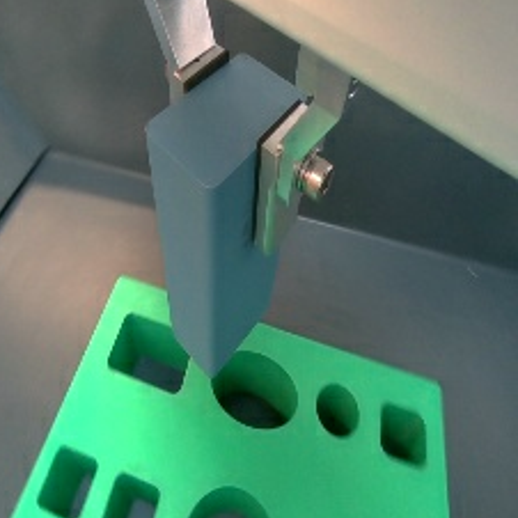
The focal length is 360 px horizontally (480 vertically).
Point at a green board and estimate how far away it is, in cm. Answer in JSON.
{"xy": [344, 464], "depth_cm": 20.9}
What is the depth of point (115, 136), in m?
0.386
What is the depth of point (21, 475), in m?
0.252
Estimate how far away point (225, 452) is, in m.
0.212
